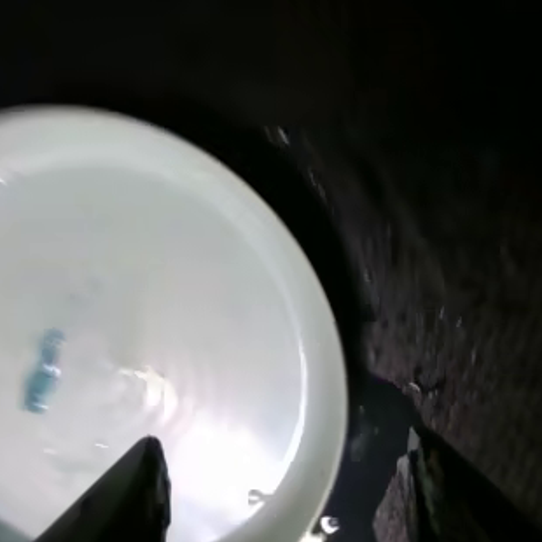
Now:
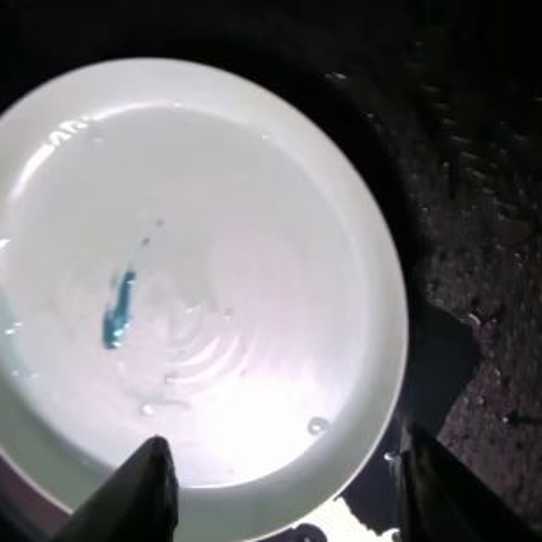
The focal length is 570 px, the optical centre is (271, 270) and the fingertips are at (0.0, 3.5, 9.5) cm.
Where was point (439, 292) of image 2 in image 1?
[380, 361]
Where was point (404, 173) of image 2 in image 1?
[346, 238]
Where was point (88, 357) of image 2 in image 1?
[9, 421]
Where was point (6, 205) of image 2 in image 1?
out of view
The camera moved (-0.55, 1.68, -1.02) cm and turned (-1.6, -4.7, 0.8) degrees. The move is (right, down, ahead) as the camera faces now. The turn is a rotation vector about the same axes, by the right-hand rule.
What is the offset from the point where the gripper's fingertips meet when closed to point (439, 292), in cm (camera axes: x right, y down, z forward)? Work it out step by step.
Match in image 1: (380, 361)
Lens distortion: small
Without the rotation = (380, 361) rotated by (1.6, 4.7, -0.8) degrees = (430, 344)
Shift in y = 344 - 292 = 52 px
Pixels from centre = 344 - 270 = 74 px
Depth = (focal length * move down - pixels from centre * move ahead) / shift = (570 * 1.68 - 74 * (-1.02)) / 52 = (957.6 - (-75.48)) / 52 = 1033.08 / 52 = 19.9 cm
Right of the camera = (x - centre x) * depth / focal length = (439 - 271) * 19.9 / 570 = 5.9 cm
Down from the camera = (y - centre y) * depth / focal length = (292 - 270) * 19.9 / 570 = 0.8 cm
Offset = (right, down, depth) - fingertips = (5.9, 0.8, 19.9) - (0.0, 3.5, 9.5) = (5.9, -2.7, 10.4) cm
Between the fingers? no
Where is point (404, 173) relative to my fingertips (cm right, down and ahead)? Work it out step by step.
Match in image 1: (346, 238)
Lens distortion: small
Without the rotation = (346, 238) rotated by (1.6, 4.7, -0.8) degrees = (394, 220)
Shift in y = 220 - 173 = 47 px
Pixels from centre = 220 - 270 = -50 px
Depth = (focal length * move down - pixels from centre * move ahead) / shift = (570 * 1.68 - (-50) * (-1.02)) / 47 = (957.6 - 51) / 47 = 906.6 / 47 = 19.3 cm
Right of the camera = (x - centre x) * depth / focal length = (404 - 271) * 19.3 / 570 = 4.5 cm
Down from the camera = (y - centre y) * depth / focal length = (173 - 270) * 19.3 / 570 = -3.3 cm
Offset = (right, down, depth) - fingertips = (4.5, -3.3, 19.3) - (0.0, 3.5, 9.5) = (4.5, -6.8, 9.8) cm
Between the fingers? no
